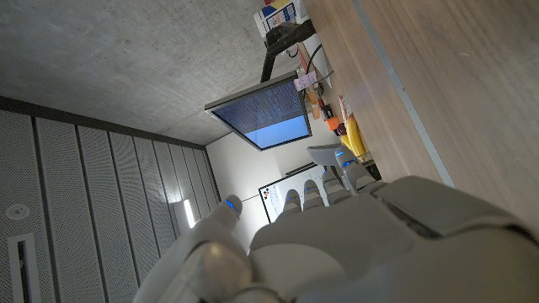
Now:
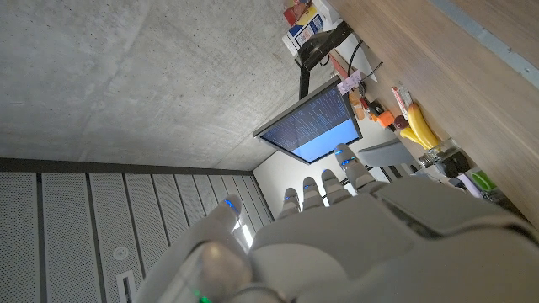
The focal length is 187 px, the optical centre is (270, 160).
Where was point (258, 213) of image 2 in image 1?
[204, 189]
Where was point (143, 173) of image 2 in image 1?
[64, 122]
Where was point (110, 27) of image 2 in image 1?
out of view
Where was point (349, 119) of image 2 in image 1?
[302, 116]
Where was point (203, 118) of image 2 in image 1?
[153, 75]
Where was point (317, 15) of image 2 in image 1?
[291, 3]
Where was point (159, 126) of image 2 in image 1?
[93, 70]
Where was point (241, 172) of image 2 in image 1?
[192, 144]
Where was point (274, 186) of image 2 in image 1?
[226, 165]
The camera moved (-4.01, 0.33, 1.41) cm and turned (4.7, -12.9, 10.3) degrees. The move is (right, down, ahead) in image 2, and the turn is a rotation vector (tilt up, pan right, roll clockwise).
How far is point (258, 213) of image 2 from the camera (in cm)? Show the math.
In image 1: (204, 189)
Lens distortion: small
Without the rotation = (204, 189) rotated by (-4.7, 12.9, -10.3) degrees = (255, 210)
Disparity in x = 255 - 258 = -3 px, too small to triangulate
Estimated depth ≈ 231.9 cm
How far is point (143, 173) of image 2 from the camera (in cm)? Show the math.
In image 1: (64, 122)
Lens distortion: small
Without the rotation = (64, 122) rotated by (-4.7, 12.9, -10.3) degrees = (139, 170)
Disparity in x = 139 - 143 = -4 px, too small to triangulate
Estimated depth ≈ 144.7 cm
